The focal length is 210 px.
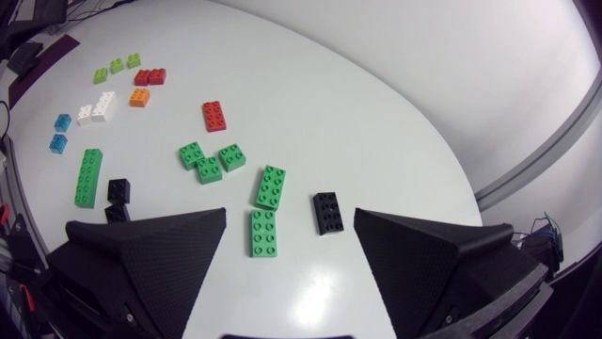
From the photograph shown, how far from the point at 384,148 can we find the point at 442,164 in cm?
23.8

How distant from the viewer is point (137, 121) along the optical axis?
0.995 ft

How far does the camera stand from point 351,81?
56.9cm

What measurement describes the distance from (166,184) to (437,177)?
60.2 centimetres

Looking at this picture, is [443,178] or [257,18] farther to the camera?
[257,18]

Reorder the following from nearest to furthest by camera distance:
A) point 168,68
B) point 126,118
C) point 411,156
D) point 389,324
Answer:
point 389,324 < point 126,118 < point 168,68 < point 411,156

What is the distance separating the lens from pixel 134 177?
0.256 m

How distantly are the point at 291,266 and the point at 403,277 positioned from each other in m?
0.230

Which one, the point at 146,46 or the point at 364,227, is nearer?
the point at 364,227

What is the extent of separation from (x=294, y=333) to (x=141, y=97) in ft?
1.480

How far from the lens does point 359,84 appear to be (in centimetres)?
57.5

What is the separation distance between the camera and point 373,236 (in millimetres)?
90

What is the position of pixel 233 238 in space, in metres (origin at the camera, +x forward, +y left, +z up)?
(0.264, 0.079, -0.106)

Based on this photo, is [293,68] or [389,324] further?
[293,68]

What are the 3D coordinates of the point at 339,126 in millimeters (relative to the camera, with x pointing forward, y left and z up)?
(443, -98, 68)

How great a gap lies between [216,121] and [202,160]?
0.088 meters

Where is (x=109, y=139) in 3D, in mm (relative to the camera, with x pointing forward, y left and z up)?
(267, 315, 33)

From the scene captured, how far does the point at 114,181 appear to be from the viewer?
0.224 meters

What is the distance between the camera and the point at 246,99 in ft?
1.332

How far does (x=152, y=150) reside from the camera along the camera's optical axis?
0.948 feet

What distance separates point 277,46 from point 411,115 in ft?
1.504

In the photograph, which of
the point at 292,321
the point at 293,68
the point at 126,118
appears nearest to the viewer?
the point at 292,321

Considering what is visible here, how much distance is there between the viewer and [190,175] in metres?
0.291
